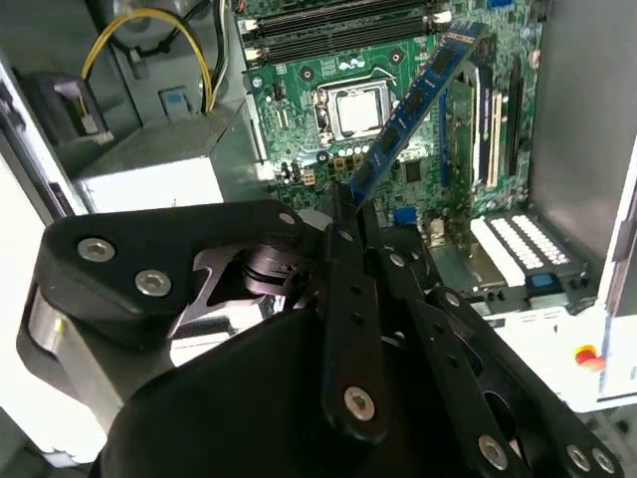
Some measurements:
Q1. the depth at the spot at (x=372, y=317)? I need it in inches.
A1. Roughly 3 inches from the viewpoint.

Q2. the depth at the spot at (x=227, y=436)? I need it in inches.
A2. Roughly 2 inches from the viewpoint.

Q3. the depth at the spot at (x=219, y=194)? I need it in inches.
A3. Roughly 9 inches from the viewpoint.

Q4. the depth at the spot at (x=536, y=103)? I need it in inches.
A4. Roughly 14 inches from the viewpoint.

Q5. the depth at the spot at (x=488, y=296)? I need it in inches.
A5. Roughly 12 inches from the viewpoint.

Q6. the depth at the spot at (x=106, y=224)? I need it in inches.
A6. Roughly 3 inches from the viewpoint.

